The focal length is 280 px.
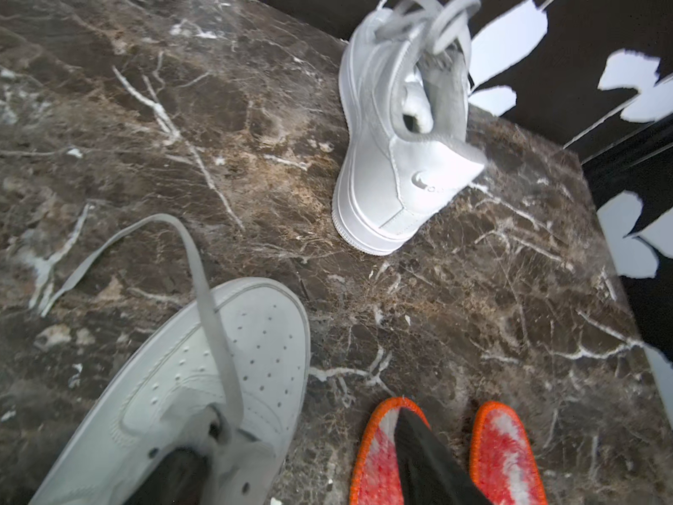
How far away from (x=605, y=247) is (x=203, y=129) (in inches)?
21.96

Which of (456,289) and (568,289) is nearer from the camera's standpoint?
(456,289)

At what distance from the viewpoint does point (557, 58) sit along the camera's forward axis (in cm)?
41.4

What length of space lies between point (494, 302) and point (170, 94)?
366 millimetres

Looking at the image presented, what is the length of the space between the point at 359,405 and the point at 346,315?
0.208ft

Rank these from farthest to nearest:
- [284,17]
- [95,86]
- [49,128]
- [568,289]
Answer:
[568,289]
[284,17]
[95,86]
[49,128]

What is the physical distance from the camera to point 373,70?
9.88 inches

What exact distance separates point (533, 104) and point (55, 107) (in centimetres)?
58.4

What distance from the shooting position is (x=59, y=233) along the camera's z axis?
16.6 cm

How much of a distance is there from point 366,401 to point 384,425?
19 mm

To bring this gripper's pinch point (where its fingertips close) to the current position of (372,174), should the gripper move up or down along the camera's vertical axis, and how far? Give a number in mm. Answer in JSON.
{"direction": "up", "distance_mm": 106}

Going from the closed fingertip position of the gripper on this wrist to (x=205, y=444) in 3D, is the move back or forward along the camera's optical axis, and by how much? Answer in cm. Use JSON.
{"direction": "back", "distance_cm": 2.1}

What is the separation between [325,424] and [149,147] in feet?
0.781

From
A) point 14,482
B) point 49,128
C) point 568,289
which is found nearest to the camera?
point 14,482

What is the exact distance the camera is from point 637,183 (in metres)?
0.520

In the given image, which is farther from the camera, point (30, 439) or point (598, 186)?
point (598, 186)

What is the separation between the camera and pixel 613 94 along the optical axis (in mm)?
457

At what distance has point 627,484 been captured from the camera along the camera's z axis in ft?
1.002

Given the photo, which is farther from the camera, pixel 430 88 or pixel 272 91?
pixel 272 91

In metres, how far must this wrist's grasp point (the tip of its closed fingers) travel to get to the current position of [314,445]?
0.120

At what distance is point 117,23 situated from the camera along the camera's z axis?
0.778 feet

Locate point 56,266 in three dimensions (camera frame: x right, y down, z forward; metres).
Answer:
(-0.176, 0.008, 0.160)

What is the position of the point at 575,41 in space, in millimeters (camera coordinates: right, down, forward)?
(296, -246, 398)

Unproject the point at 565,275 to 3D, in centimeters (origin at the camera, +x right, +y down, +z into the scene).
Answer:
(28.4, 2.8, 38.9)

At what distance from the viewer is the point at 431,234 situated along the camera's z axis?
0.314 metres

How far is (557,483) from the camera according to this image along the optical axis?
270 mm

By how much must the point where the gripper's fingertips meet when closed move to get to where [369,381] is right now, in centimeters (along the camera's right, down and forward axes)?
(3.4, 4.2, 13.1)
